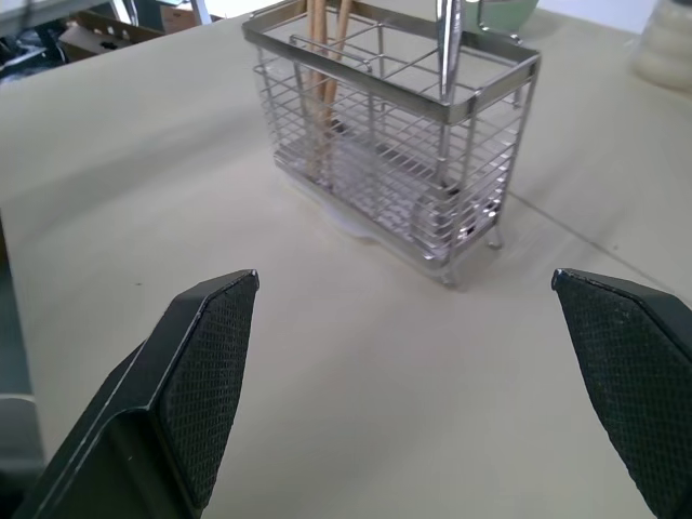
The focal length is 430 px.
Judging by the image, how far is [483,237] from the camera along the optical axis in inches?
13.51

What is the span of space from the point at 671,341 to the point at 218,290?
7.8cm

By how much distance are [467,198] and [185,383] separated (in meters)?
0.239

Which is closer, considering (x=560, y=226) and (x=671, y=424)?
(x=671, y=424)

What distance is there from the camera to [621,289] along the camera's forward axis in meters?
0.080

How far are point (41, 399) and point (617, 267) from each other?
41.5 cm

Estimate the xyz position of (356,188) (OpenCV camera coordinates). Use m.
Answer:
(0.013, -0.059, 0.351)

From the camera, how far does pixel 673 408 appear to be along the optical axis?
64mm

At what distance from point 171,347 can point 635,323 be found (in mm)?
77

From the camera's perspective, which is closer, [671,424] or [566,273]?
[671,424]

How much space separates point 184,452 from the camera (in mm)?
63

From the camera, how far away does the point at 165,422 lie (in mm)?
58

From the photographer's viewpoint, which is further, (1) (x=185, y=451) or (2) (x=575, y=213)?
(2) (x=575, y=213)

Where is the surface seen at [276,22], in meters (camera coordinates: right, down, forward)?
(-0.049, -0.183, 0.324)

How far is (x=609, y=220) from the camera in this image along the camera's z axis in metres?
0.349

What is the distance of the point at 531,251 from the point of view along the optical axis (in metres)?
0.331

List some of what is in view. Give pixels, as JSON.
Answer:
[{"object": "metal spoon", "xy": [446, 48]}]

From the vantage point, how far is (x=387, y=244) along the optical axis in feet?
1.110
